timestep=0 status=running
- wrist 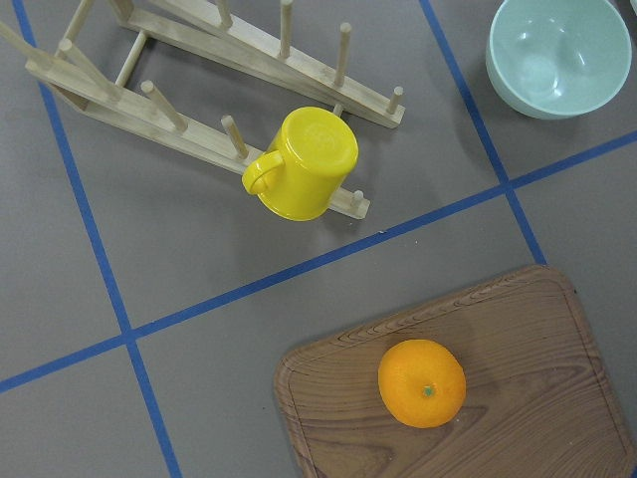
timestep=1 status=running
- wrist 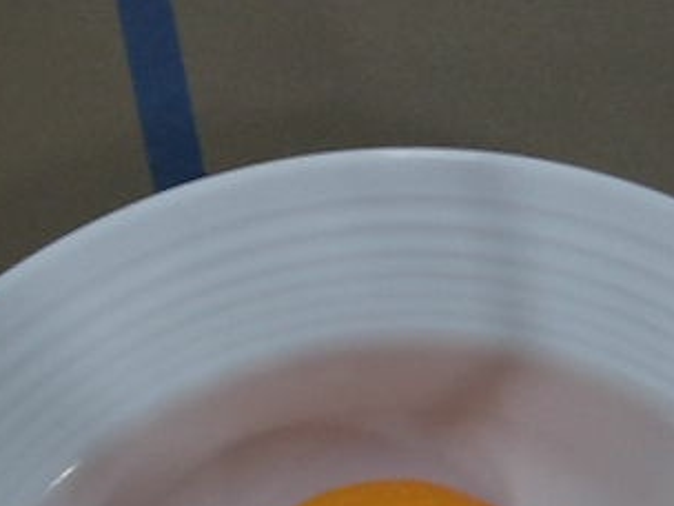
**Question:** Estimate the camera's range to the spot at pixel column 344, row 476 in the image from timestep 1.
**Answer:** 17.7 centimeters

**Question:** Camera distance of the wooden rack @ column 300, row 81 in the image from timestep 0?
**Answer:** 45.1 centimeters

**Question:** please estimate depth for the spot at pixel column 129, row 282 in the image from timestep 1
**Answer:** 16.0 centimeters

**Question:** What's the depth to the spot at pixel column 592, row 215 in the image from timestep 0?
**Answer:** 46.7 centimeters

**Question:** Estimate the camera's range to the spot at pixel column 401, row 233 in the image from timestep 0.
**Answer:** 46.0 centimeters

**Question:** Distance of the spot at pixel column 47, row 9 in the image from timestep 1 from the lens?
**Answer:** 19.6 centimeters

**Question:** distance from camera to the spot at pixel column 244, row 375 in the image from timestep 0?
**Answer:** 43.9 centimeters

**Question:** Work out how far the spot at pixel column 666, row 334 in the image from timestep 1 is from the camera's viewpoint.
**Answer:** 16.8 centimeters

